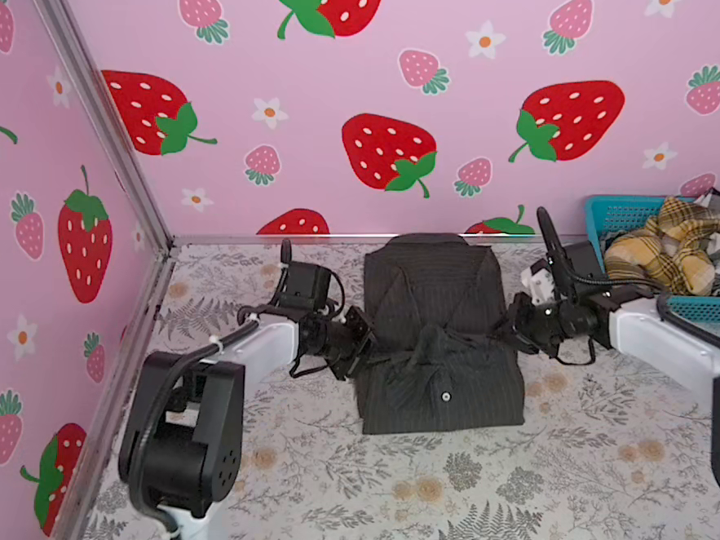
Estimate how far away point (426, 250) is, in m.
1.188
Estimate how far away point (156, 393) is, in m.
0.541
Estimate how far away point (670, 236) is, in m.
1.107
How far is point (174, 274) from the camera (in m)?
1.184
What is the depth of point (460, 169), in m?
1.153
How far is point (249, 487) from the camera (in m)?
0.902
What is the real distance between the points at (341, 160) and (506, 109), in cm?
31.9
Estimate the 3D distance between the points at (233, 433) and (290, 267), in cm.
31.7
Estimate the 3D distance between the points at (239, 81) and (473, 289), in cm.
55.2
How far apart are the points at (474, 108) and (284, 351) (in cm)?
58.7
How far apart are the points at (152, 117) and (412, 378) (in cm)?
64.9
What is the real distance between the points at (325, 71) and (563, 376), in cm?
65.6
